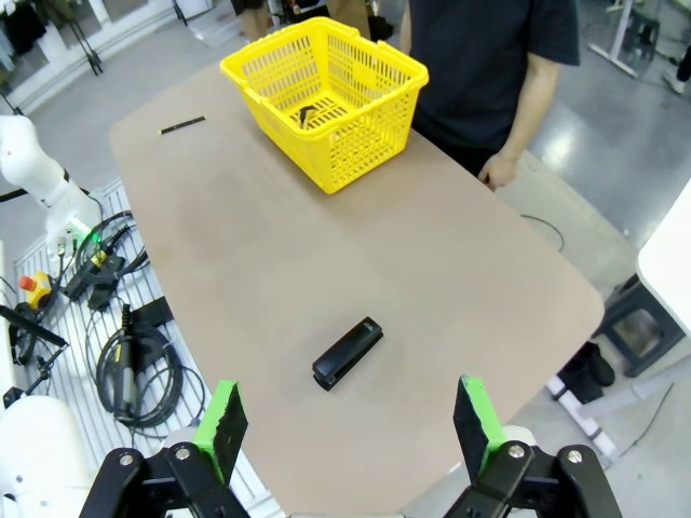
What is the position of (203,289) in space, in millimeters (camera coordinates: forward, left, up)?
(657, 248, -37)

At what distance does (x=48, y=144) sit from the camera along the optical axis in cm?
259.1

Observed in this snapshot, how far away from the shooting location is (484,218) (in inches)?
26.00

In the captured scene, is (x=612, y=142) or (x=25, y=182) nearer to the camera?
(x=25, y=182)

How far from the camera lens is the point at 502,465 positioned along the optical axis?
82mm

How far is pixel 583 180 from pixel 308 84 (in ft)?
5.396

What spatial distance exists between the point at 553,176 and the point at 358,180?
153.9cm

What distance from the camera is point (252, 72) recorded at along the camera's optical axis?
73.7 cm

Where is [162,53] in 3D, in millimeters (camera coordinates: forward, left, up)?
(2965, 1684, 1982)

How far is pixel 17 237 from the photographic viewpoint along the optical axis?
206.1cm

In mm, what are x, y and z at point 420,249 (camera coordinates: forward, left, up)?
(645, -125, 31)

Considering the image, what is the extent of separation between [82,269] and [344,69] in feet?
2.664

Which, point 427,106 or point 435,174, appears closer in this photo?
point 435,174

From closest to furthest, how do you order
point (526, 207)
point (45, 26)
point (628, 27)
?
point (526, 207) → point (628, 27) → point (45, 26)

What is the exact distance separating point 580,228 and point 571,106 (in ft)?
3.225

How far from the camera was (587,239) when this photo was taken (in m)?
1.621

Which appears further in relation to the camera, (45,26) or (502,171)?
(45,26)

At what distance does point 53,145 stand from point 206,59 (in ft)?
4.946

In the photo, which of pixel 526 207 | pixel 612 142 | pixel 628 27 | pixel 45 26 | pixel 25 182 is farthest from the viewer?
pixel 45 26

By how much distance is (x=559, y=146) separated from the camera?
190.3cm

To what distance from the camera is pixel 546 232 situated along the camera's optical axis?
1660mm

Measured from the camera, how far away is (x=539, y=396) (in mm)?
1288

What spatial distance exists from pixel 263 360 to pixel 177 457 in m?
0.509
